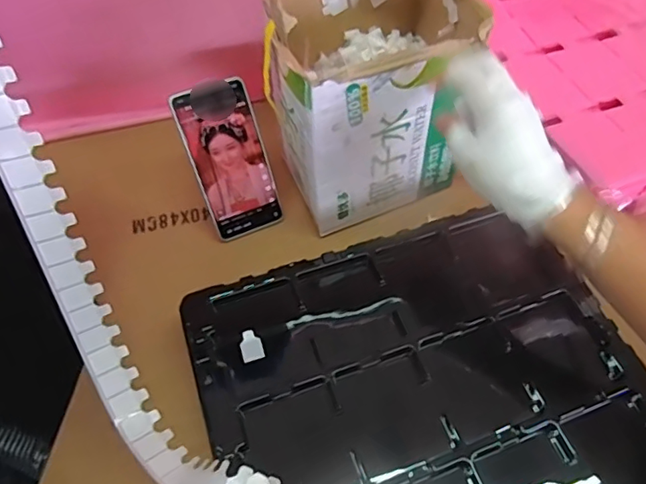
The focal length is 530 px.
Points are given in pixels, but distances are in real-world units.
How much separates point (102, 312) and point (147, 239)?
0.633 ft

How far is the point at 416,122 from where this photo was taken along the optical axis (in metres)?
0.530

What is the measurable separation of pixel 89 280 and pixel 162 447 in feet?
0.470

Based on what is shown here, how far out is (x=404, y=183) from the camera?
23.70 inches

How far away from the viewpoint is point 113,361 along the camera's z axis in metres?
0.441

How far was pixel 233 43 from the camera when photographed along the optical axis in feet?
2.232

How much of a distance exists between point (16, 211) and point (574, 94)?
1.726 ft

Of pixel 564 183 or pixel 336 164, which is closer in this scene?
pixel 564 183

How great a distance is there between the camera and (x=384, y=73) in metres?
0.466

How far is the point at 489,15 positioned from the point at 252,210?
1.030 feet

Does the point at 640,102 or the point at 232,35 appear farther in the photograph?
the point at 232,35

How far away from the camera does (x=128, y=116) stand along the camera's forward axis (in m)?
0.679

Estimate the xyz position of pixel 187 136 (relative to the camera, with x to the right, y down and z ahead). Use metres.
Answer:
(-0.136, -0.107, 0.555)

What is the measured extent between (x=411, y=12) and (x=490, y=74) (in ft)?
0.782

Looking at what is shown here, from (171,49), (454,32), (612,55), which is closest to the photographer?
(454,32)

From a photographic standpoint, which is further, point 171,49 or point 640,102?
point 171,49

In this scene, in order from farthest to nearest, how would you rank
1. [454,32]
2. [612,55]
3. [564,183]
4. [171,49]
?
[171,49] > [612,55] > [454,32] > [564,183]

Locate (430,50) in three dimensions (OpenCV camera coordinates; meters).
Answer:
(0.097, -0.172, 0.472)

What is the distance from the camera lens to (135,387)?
44.9 cm

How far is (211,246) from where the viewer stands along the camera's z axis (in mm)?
606

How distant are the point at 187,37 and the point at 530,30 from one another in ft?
1.352

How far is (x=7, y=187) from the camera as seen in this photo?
36.2 centimetres

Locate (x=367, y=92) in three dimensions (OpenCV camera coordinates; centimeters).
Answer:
(4.0, -13.2, 46.8)
